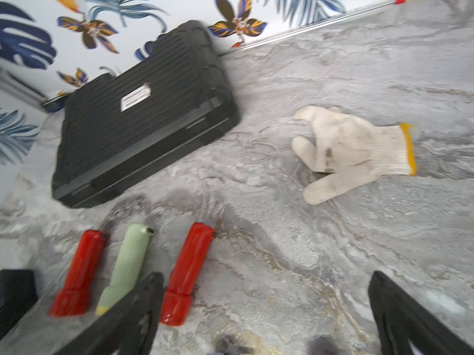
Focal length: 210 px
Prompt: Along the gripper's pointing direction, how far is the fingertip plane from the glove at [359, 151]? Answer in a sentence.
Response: Projected onto the approach axis, the distance from the fingertips to the glove at [359, 151] comes to 217 mm.

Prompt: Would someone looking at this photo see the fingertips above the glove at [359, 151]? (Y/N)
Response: N.

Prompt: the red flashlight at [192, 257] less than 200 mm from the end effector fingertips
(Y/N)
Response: N

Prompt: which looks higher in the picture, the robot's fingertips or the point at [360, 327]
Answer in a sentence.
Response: The robot's fingertips are higher in the picture.

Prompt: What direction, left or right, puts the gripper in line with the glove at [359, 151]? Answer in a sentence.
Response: Relative to my fingers, the glove at [359, 151] is on my right.

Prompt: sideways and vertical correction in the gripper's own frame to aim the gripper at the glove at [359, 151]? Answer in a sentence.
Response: The alignment correction needed for the glove at [359, 151] in the gripper's own frame is 129 mm to the right and 30 mm down.

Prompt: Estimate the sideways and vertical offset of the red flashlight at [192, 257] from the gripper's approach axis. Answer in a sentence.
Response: To center the red flashlight at [192, 257] on the tool axis, the gripper moves 109 mm to the left and 156 mm down.

